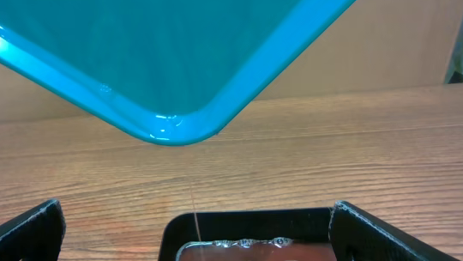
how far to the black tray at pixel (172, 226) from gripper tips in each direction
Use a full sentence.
The fingertips will meet the black tray at pixel (172, 226) after a gripper-frame move of 0.9 inches to the left, 5.6 inches down and 5.1 inches forward.
